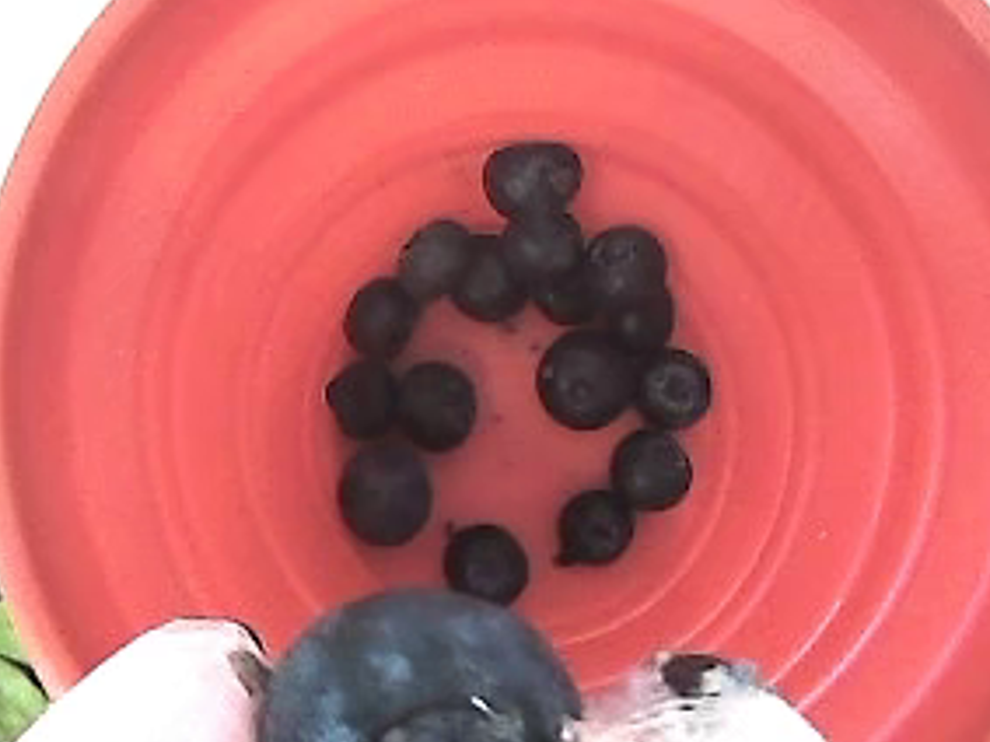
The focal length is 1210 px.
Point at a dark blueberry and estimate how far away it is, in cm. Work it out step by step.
Position in the image: (386, 498)
Opposite edges: (386, 442), (386, 544)
Apparent span = 544 - 442 = 102 px
True span ≈ 1.7 cm
Distance = focal length × true span / apparent span = 1210 × 1.7 / 102 = 20.2 cm
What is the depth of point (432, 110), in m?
0.200
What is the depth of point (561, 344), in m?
0.208
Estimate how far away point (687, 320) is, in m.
0.210
